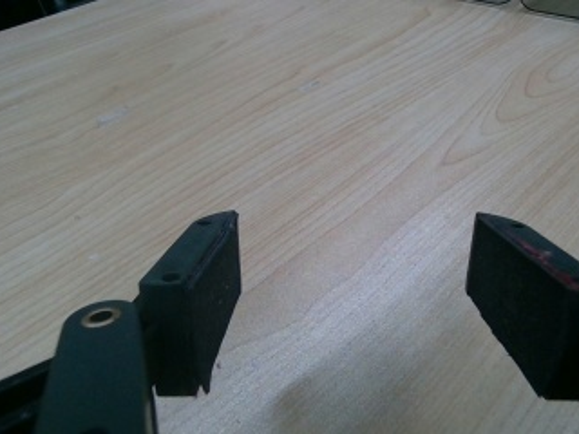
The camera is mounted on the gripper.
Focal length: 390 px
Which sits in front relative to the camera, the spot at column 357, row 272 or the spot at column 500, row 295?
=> the spot at column 500, row 295
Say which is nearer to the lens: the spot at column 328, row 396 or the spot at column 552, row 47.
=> the spot at column 328, row 396
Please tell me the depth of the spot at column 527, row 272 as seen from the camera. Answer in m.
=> 0.073 m
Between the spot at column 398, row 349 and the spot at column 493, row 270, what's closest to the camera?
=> the spot at column 493, row 270
